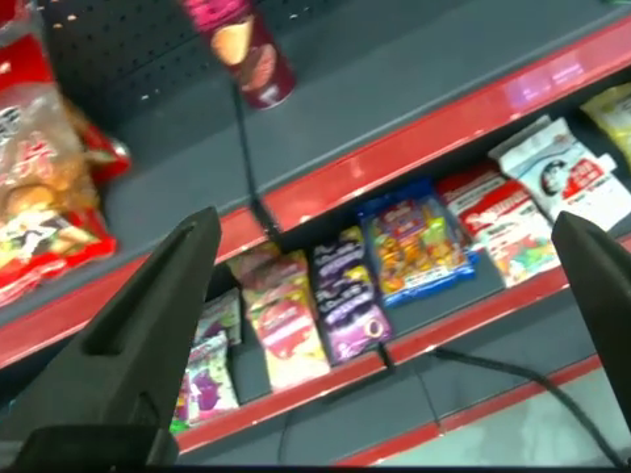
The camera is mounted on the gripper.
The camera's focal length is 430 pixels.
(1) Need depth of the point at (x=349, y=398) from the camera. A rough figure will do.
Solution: 1095 mm
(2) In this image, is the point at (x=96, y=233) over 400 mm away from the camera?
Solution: Yes
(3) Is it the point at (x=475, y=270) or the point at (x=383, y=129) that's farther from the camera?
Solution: The point at (x=475, y=270)
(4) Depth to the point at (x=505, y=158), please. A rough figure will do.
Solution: 751 mm
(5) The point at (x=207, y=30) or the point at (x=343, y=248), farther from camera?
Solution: The point at (x=343, y=248)
